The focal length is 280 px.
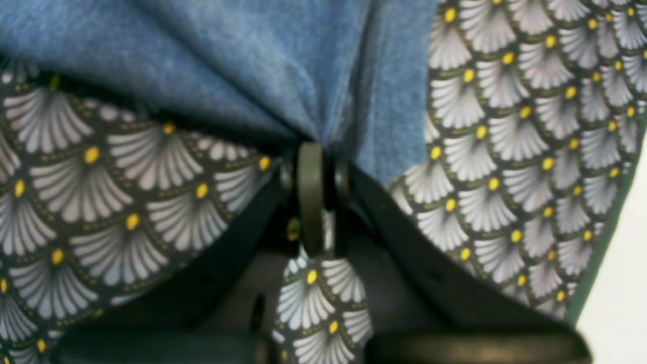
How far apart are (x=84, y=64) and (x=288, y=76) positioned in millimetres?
65

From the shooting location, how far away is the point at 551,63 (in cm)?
14.4

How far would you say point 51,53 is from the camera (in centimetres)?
8.5

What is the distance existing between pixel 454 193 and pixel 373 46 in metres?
0.08

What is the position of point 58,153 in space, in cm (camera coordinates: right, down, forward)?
(-9.6, -1.0, 9.9)

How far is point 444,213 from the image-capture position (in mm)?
140

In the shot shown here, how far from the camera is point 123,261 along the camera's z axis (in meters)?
0.11

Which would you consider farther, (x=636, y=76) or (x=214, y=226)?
(x=636, y=76)

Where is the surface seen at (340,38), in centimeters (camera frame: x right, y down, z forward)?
(0.6, -5.5, 10.5)

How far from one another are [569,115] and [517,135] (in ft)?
0.12

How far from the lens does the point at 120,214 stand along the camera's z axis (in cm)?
10.6

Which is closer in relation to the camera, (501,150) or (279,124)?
(279,124)

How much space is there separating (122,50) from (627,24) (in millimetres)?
249

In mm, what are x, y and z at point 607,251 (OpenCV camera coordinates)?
(177, 43, 170)

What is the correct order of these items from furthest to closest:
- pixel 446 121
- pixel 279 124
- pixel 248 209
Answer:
pixel 446 121
pixel 279 124
pixel 248 209

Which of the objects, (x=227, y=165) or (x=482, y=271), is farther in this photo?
(x=482, y=271)

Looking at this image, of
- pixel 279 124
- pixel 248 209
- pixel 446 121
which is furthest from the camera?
pixel 446 121

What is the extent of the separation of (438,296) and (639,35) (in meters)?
0.22

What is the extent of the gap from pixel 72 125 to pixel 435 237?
160 millimetres

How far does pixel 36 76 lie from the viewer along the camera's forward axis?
0.10 metres

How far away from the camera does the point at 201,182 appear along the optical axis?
11.2cm

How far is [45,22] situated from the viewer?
83 millimetres

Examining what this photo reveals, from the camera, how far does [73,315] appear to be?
0.346 feet
